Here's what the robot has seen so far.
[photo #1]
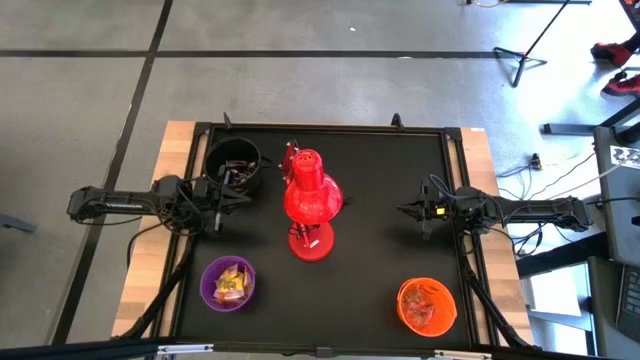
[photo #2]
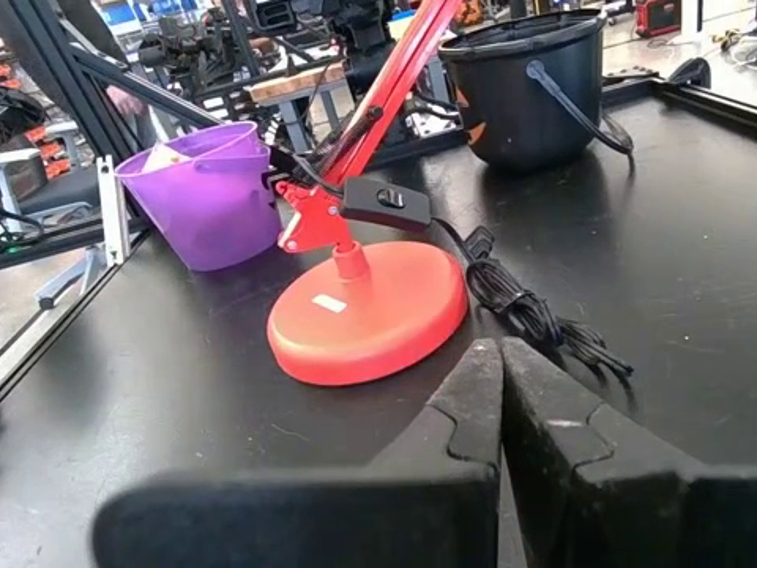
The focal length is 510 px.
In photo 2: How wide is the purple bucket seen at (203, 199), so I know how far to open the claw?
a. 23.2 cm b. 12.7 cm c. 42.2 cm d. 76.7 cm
b

